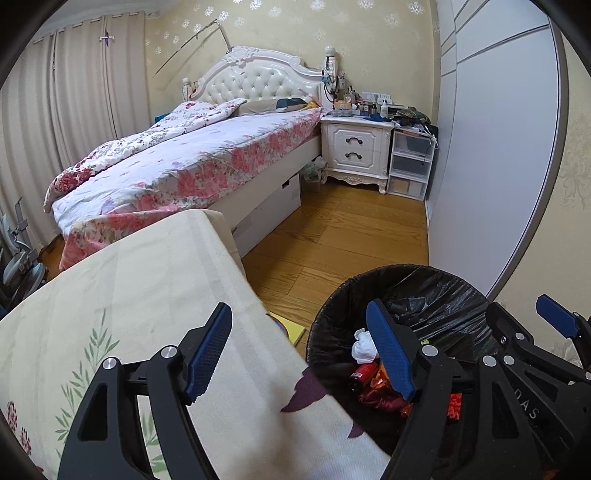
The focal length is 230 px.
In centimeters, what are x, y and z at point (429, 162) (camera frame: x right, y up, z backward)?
(95.5, 62.6, -137.4)

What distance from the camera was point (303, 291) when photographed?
1.01m

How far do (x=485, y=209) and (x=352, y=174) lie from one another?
1.29m

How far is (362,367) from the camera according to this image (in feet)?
0.83

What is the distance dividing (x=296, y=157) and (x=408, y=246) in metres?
0.87

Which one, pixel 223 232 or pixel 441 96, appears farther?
pixel 441 96

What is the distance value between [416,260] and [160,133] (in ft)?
5.73

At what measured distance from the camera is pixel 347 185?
1.77m

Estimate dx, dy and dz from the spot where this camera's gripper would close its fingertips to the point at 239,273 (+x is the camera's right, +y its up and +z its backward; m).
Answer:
(-0.057, 0.011, -0.086)

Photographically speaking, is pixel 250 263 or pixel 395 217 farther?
pixel 395 217

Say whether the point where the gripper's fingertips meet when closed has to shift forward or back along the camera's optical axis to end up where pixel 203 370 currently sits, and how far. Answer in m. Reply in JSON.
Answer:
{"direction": "back", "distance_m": 0.058}

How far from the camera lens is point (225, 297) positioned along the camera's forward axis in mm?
192

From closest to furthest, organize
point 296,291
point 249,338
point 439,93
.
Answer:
1. point 249,338
2. point 296,291
3. point 439,93

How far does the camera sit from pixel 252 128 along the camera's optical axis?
3.399 feet

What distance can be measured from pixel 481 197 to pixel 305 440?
732 mm

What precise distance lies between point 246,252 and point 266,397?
43.32 inches

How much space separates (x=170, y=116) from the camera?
1.81 meters

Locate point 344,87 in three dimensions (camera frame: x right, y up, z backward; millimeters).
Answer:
(391, 1395, -1577)

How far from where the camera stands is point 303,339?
82.6cm

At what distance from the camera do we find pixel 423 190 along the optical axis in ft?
5.01

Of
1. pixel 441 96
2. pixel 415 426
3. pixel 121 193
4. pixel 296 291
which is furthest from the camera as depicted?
pixel 441 96

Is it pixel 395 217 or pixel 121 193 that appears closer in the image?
pixel 121 193

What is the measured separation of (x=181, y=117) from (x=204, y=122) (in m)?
0.74

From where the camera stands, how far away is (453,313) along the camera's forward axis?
257mm

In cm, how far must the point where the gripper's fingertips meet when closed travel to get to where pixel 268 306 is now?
86.2

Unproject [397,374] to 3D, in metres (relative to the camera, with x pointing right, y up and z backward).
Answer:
(0.037, -0.047, -0.070)

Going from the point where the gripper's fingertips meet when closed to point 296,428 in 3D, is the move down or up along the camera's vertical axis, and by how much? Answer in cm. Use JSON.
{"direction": "down", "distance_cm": 7.6}
